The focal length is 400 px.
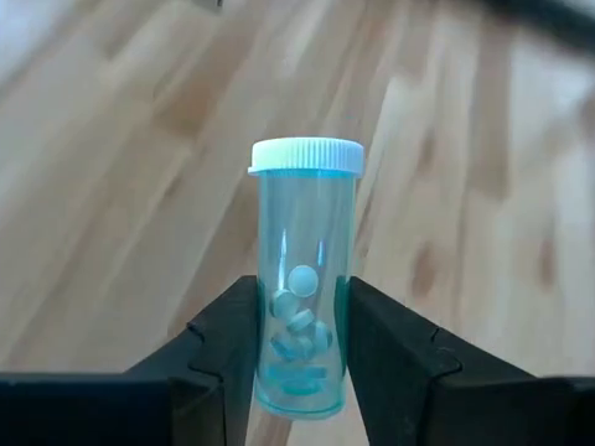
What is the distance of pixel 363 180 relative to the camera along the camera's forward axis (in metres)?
0.33

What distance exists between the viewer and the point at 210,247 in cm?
26.9

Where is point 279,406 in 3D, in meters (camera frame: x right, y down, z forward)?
(-0.004, 0.044, 0.094)

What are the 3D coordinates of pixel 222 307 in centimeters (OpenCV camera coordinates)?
(-1.6, 1.8, 8.2)

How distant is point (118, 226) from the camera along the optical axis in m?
0.26

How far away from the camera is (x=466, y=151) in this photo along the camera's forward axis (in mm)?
385

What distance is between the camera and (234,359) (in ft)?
0.21

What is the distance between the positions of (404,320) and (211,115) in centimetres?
27.6

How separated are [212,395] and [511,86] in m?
0.51

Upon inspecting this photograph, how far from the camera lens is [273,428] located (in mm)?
231

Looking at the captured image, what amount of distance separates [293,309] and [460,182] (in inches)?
12.19

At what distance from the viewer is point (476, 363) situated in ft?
0.21

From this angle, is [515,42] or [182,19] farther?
[515,42]

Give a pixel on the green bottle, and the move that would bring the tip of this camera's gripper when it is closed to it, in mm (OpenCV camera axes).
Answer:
[301, 273], offset (-1, -8, -15)

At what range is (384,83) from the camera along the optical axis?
15.63 inches

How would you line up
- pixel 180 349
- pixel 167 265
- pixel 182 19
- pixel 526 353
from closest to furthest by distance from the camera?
pixel 180 349, pixel 167 265, pixel 526 353, pixel 182 19

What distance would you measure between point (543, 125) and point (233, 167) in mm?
340

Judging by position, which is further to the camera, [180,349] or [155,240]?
[155,240]
